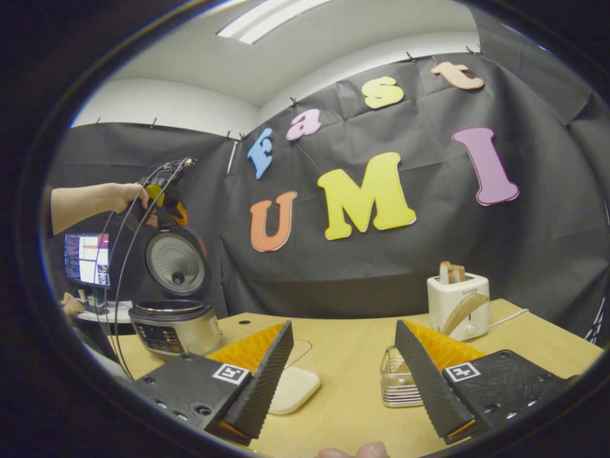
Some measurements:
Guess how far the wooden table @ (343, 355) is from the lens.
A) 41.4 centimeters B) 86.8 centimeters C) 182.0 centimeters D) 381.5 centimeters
A

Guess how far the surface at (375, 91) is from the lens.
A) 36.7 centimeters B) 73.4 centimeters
B

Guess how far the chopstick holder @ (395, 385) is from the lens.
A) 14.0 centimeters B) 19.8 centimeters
B

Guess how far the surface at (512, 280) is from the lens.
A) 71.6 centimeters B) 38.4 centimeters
B

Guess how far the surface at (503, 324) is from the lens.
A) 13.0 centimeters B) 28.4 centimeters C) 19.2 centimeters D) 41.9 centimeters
B

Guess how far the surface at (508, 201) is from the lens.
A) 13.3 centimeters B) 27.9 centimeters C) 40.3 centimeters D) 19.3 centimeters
C

